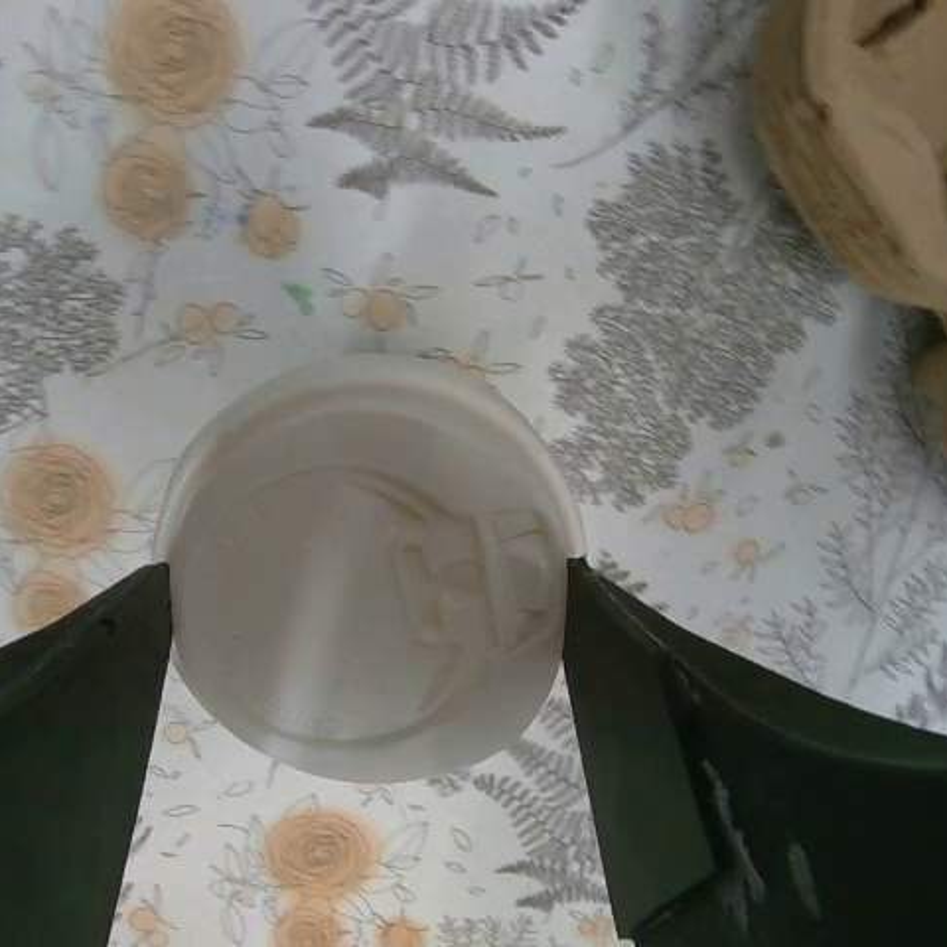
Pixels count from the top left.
1. Work out how far left or right the white lid seen at (318,535) is from the claw. Use centimetres.
It comes to 0.9 centimetres left.
